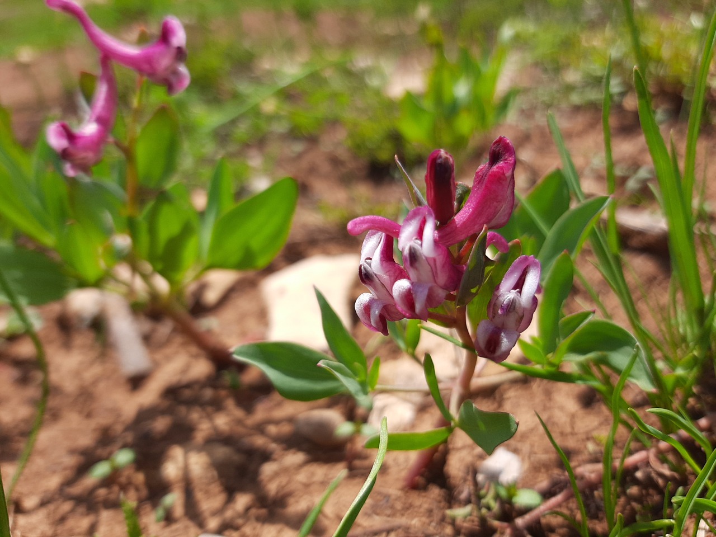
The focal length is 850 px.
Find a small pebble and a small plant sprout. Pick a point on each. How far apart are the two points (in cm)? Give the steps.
Small pebble: at (321, 427), depth ≈ 17.4 cm
Small plant sprout: at (112, 463), depth ≈ 17.4 cm
Gap across the image ≈ 4.3 cm
Depth gap = 17.4 − 17.4 = 0.0 cm
Total distance = √(gap across the image² + depth gap²) = √(4.3² + 0.0²) = 4.3 cm
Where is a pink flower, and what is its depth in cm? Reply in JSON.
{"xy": [88, 132], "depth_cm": 16.2}
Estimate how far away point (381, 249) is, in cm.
12.6
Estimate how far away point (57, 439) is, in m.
0.18
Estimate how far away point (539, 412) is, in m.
0.17
